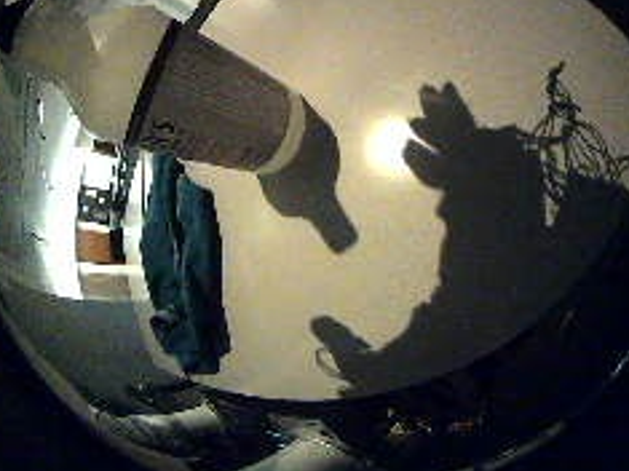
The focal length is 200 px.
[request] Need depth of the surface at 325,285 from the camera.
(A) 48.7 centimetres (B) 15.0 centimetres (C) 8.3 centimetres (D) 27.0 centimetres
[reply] (B)
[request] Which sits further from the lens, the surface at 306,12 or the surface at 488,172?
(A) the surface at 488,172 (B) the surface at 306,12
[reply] (B)
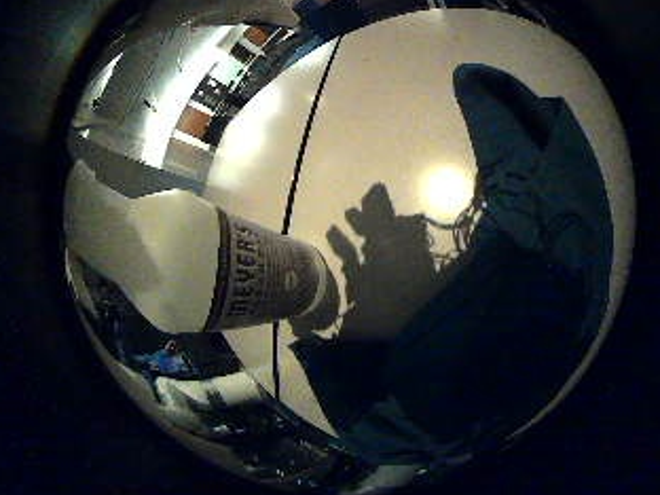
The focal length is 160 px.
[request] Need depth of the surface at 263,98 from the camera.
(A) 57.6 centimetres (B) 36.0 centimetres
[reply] (B)
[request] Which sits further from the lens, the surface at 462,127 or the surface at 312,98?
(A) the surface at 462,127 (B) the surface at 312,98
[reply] (B)
